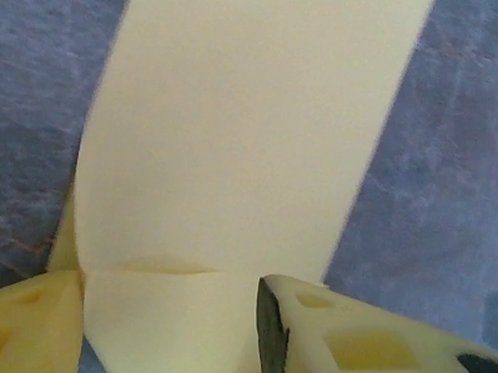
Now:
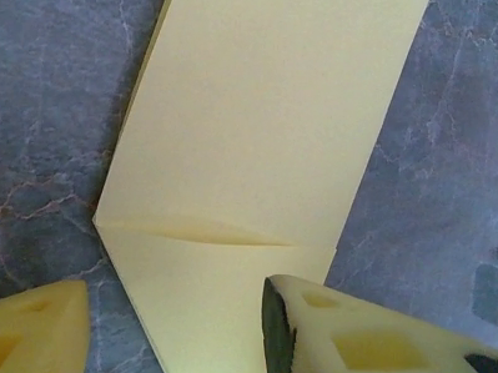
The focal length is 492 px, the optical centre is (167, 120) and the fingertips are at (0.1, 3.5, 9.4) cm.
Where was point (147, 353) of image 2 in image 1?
out of view
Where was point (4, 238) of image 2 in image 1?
out of view
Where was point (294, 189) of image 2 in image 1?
[274, 224]
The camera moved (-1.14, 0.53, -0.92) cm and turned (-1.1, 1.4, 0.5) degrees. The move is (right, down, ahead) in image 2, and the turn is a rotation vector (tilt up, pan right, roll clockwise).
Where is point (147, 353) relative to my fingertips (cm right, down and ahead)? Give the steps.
In image 1: out of view, so can't triangulate
Depth by eye ≈ 12.2 cm
Right of the camera = (x - centre x) × depth / focal length = (147 - 167) × 12.2 / 492 = -0.5 cm
Down from the camera = (y - centre y) × depth / focal length = (353 - 120) × 12.2 / 492 = 5.8 cm
Offset = (right, down, depth) - fingertips = (-0.5, 5.8, 12.2) - (0.1, 3.5, 9.4) = (-0.6, 2.3, 2.8) cm
If I closed now, would that point be between the fingertips? no
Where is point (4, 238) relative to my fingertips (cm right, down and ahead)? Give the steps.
In image 1: out of view, so can't triangulate
Depth by eye ≈ 9.0 cm
Right of the camera = (x - centre x) × depth / focal length = (4 - 167) × 9.0 / 492 = -3.0 cm
Down from the camera = (y - centre y) × depth / focal length = (238 - 120) × 9.0 / 492 = 2.2 cm
Offset = (right, down, depth) - fingertips = (-3.0, 2.2, 9.0) - (0.1, 3.5, 9.4) = (-3.1, -1.3, -0.4) cm
If I closed now, would that point be between the fingertips? maybe
